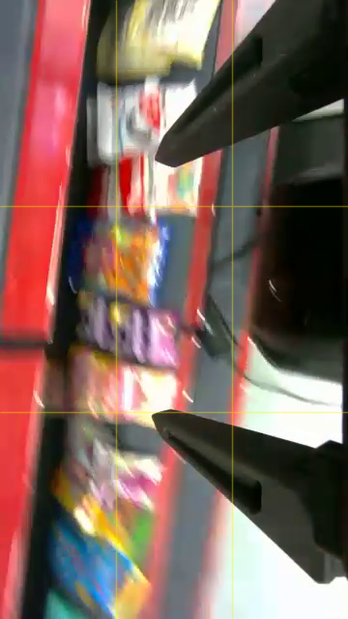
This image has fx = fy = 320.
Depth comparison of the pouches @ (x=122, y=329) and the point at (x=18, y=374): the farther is the pouches @ (x=122, y=329).
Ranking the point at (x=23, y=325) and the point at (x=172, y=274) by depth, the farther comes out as the point at (x=172, y=274).
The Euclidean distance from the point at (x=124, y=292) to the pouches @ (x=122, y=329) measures 82 mm.
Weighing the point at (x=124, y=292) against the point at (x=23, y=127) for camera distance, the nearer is the point at (x=23, y=127).
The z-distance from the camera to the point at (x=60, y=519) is 754 mm.
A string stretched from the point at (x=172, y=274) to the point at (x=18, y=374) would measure 418 mm.
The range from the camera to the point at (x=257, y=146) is 1029 mm.
